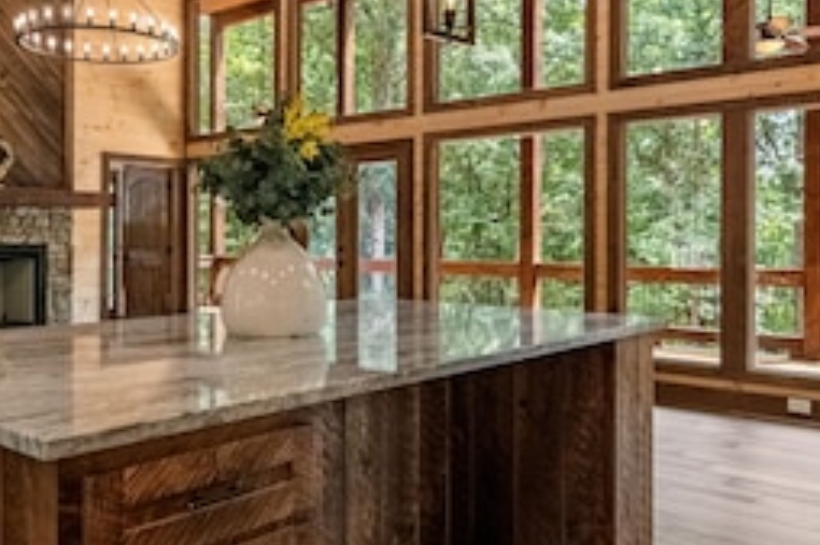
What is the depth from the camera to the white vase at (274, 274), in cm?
237.9
